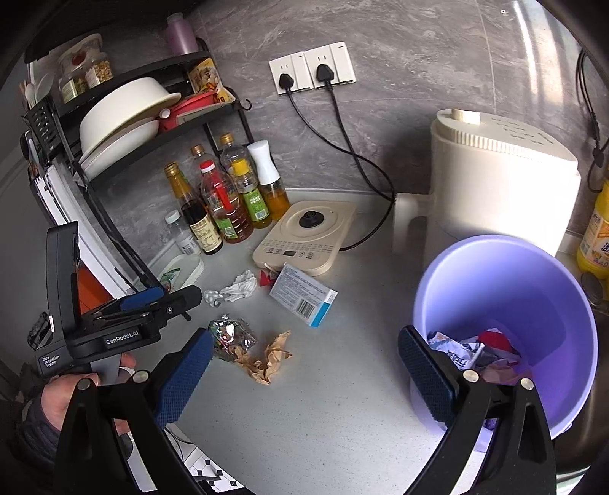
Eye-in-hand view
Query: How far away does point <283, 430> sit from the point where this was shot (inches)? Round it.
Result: 9 inches
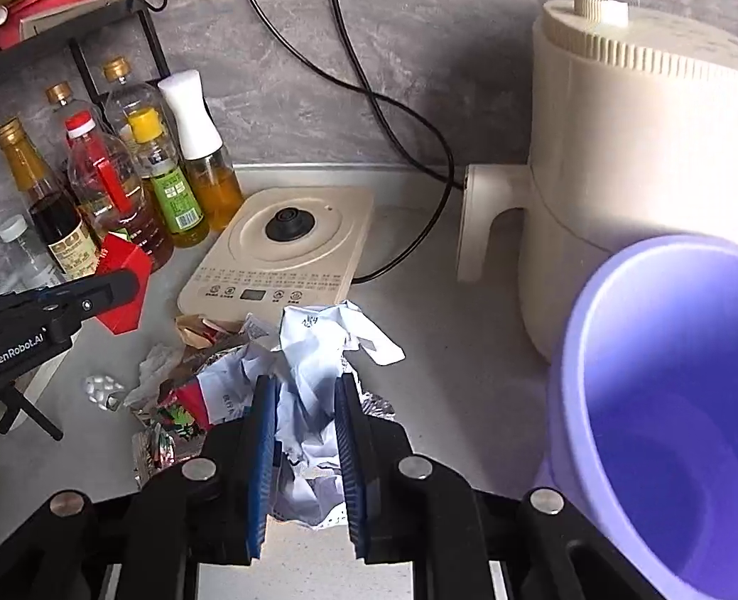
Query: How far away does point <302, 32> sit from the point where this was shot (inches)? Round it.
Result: 16 inches
